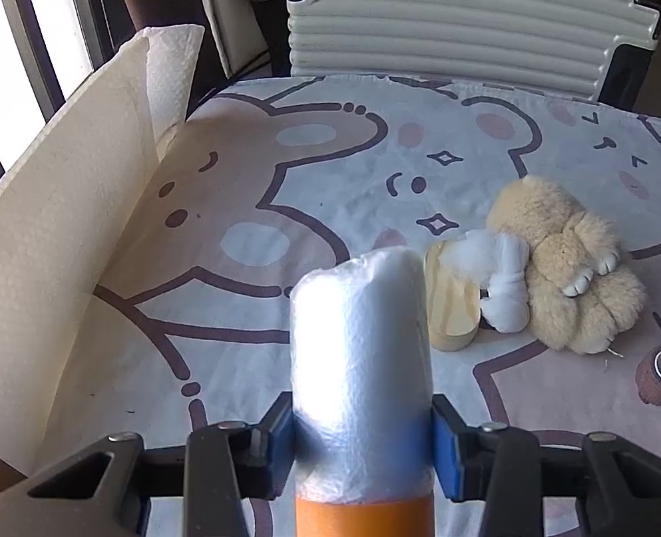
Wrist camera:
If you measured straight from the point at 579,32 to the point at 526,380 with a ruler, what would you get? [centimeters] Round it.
45 centimetres.
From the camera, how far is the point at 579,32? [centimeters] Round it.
51 centimetres.
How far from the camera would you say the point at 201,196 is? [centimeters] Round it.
49 centimetres.
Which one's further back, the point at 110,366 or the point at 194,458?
The point at 110,366.
